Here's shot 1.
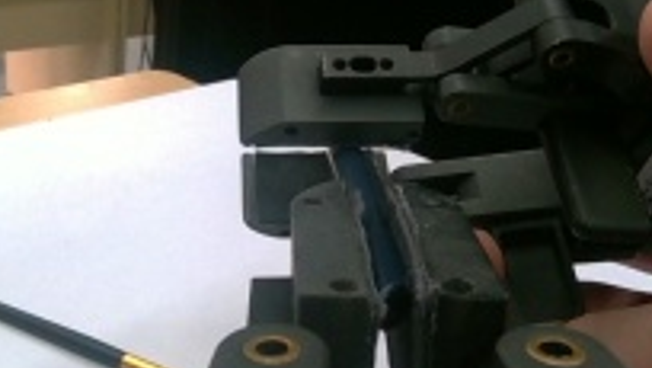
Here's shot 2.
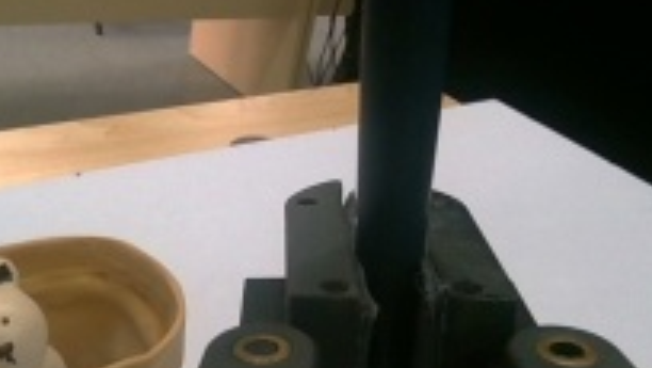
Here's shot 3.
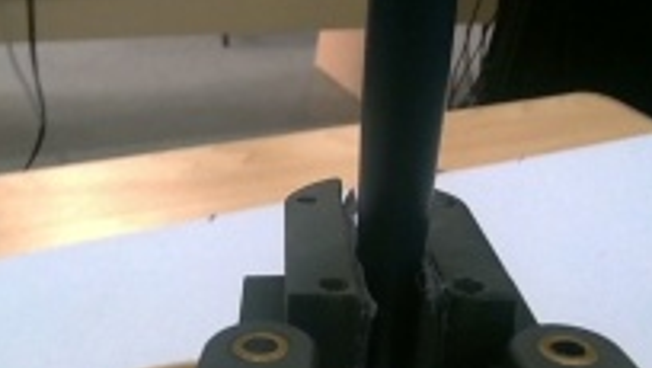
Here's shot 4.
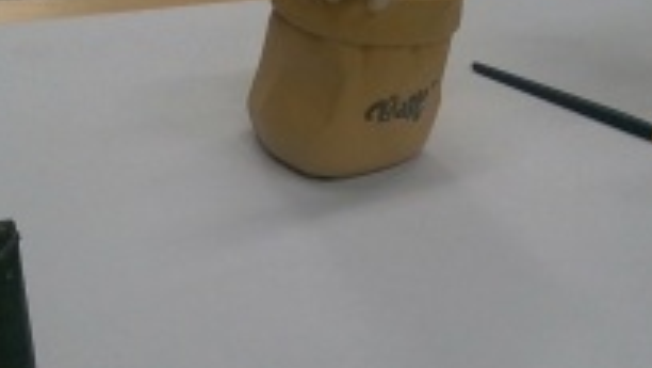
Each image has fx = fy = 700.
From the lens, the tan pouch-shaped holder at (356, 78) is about 27 cm away.
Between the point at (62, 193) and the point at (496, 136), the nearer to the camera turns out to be the point at (62, 193).
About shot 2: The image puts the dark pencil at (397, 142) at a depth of 8 cm.
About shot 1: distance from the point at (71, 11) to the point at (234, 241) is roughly 162 cm
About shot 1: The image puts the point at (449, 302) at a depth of 8 cm.
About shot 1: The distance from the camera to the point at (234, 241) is 40 cm.
